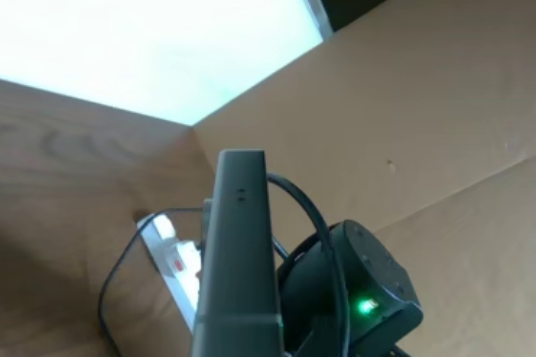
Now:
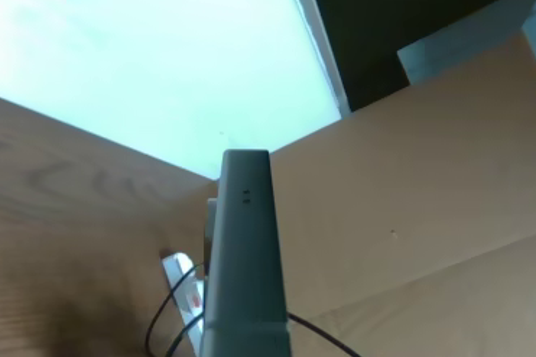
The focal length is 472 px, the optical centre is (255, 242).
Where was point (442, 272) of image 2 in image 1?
[446, 202]
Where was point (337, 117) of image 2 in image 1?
[319, 40]
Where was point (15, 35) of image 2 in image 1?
out of view
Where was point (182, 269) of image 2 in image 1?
[162, 235]
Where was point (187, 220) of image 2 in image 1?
[162, 174]
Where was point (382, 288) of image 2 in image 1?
[382, 225]
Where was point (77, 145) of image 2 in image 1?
[16, 103]
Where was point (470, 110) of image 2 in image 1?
[467, 15]
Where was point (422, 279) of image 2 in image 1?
[425, 211]
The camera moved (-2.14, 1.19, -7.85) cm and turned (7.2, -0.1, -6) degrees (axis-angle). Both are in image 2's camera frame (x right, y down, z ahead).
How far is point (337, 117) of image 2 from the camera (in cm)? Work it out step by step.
Same point in image 1: (319, 40)
Lens distortion: small
Without the rotation = (319, 40) rotated by (-7.2, 0.1, 6) degrees = (334, 114)
Parallax in x = 334 - 337 = -3 px, too small to triangulate
Estimated depth ≈ 108.3 cm
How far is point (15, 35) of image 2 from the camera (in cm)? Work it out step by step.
Same point in image 1: out of view, so can't triangulate
Estimated depth ≈ 46.7 cm
